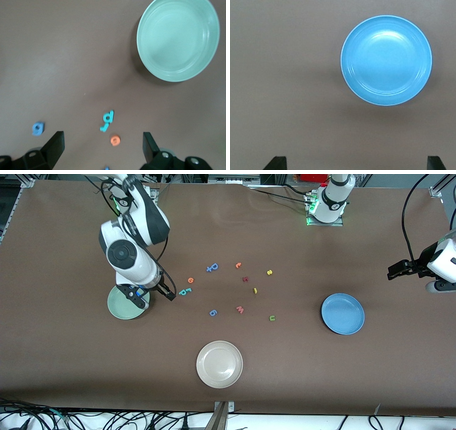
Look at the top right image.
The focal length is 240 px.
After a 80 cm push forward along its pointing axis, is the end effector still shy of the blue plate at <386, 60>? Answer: nope
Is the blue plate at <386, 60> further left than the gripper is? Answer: nope
